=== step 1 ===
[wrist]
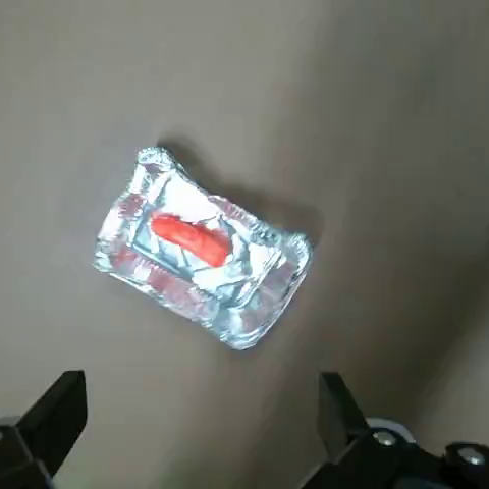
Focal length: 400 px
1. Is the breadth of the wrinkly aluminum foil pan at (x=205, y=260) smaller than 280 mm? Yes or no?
yes
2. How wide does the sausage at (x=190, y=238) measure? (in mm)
33
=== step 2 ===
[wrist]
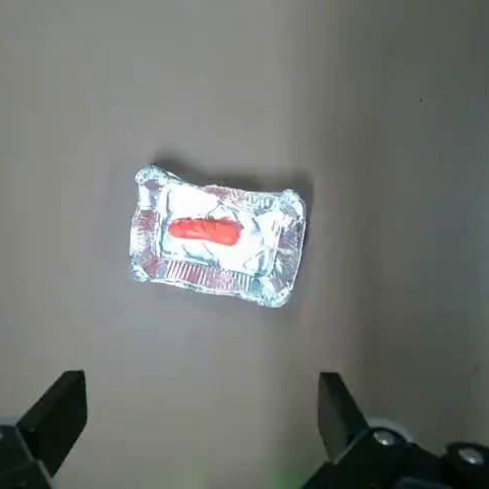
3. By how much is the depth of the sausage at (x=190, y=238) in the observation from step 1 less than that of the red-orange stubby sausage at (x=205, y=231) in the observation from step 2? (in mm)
75
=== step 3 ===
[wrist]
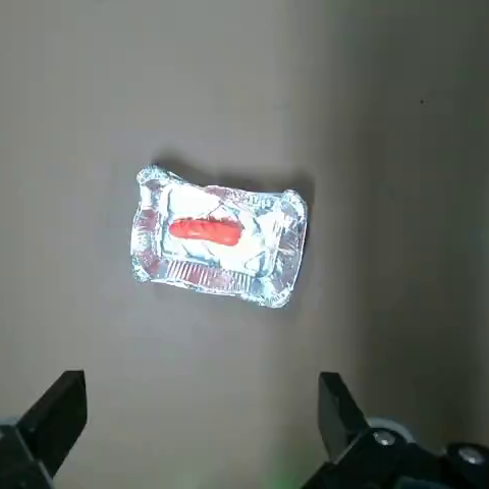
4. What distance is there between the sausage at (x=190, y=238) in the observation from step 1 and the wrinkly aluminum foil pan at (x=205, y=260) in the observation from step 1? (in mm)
32
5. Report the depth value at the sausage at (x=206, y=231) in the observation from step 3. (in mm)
528
